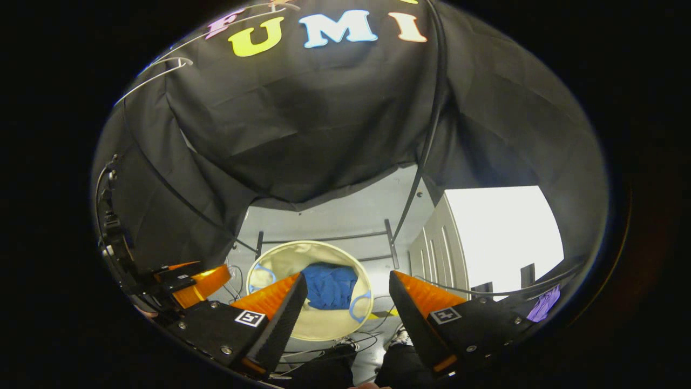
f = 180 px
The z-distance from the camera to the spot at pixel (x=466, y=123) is 32.7 inches.
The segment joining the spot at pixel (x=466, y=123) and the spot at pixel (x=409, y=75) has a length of 20.1 inches.
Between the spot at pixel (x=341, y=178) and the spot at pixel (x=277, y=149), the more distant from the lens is the spot at pixel (x=341, y=178).
